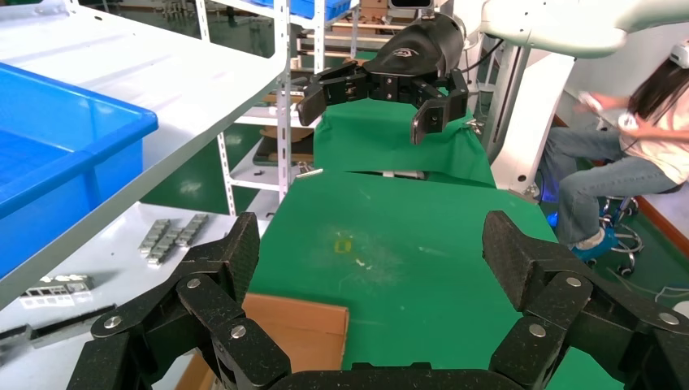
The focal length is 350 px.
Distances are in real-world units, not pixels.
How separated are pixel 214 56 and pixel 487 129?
5.422ft

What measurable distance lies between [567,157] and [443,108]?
6.807ft

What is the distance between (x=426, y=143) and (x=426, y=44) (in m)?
1.043

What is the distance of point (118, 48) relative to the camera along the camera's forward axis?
24.31 inches

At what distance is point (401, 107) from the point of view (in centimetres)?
142.7

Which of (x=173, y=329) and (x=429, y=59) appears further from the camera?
(x=429, y=59)

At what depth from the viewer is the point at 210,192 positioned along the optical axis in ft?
7.424

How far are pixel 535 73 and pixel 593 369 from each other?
155.5 cm

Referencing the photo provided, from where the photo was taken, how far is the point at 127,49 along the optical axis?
623 millimetres

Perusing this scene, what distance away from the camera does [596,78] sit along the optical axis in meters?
3.013

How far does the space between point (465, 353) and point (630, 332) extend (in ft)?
1.555

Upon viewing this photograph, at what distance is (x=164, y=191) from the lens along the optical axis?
225.6 cm

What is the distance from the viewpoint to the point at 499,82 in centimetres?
186.0

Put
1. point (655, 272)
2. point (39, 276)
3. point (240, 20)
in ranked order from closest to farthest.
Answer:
point (39, 276) → point (655, 272) → point (240, 20)

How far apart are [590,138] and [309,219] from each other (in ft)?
6.012

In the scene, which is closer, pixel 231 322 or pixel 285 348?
pixel 231 322

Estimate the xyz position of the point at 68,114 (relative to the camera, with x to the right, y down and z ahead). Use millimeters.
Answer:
(-273, -83, 345)

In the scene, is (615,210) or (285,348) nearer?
(285,348)

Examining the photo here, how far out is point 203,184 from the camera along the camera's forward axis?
91.76 inches

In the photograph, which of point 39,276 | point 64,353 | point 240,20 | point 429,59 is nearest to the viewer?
point 39,276

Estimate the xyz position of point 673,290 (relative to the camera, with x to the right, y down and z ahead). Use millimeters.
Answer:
(1769, 492, 1893)

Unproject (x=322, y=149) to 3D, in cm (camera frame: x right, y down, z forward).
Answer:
(-9.3, -19.9, 141.8)

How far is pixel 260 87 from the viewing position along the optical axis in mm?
584
